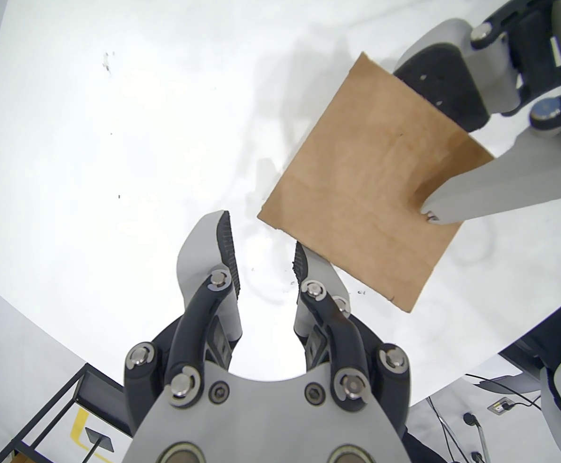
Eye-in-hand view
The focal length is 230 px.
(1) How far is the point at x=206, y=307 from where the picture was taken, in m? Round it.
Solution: 0.07 m
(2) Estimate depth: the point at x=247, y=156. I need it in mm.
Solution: 188 mm
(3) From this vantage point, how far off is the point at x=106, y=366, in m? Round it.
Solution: 0.30 m
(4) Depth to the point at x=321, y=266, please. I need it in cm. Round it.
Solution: 11 cm
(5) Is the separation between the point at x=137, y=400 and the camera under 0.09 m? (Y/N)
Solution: Y
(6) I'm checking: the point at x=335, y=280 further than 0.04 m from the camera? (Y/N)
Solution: Y
